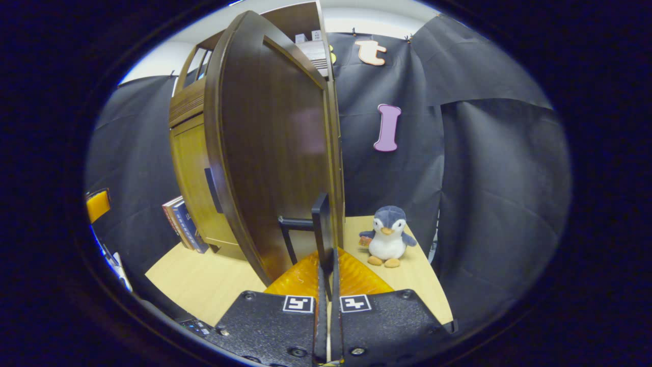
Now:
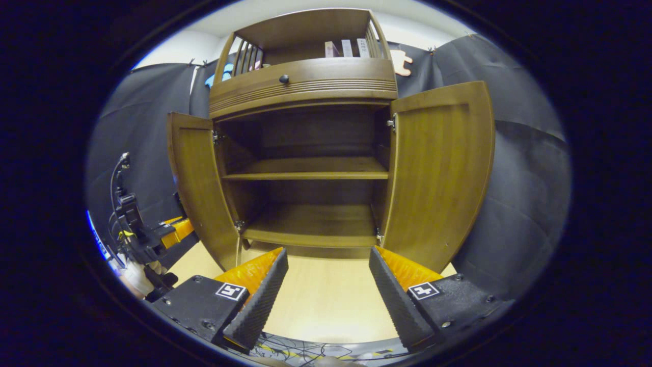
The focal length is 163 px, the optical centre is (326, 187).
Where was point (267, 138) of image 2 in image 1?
hidden
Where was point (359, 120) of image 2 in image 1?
hidden
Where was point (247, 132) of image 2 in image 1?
hidden
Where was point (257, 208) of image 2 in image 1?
hidden
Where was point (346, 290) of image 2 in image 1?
hidden
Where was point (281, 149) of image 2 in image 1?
hidden
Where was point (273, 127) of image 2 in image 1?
hidden
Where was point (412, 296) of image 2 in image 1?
on the gripper
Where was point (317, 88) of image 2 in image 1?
hidden
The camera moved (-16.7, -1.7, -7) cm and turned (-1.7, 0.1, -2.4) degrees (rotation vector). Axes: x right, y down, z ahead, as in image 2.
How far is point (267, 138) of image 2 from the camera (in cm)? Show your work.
Same point in image 1: hidden, so can't triangulate
Estimated depth ≈ 76.8 cm
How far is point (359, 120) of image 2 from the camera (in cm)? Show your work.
Same point in image 1: hidden, so can't triangulate
Estimated depth ≈ 70.9 cm
